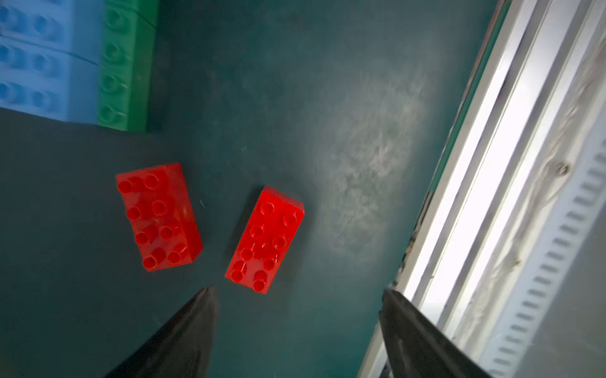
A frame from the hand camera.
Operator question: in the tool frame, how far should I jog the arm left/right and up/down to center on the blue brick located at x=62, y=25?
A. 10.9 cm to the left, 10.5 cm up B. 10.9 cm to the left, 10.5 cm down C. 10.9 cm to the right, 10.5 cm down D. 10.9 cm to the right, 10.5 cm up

A.

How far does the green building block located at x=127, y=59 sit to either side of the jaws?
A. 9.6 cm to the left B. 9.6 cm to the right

A.

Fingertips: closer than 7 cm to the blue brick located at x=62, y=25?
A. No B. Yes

A.

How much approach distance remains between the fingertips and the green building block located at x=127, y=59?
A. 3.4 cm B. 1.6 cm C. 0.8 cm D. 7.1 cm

D.

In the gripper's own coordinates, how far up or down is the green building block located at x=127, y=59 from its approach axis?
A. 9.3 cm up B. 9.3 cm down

A.

